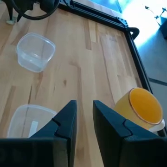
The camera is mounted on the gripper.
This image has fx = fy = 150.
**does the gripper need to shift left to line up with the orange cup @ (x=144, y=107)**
No.

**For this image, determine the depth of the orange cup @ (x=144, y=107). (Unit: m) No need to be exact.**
Measured from the camera, the orange cup @ (x=144, y=107) is 0.34 metres away.

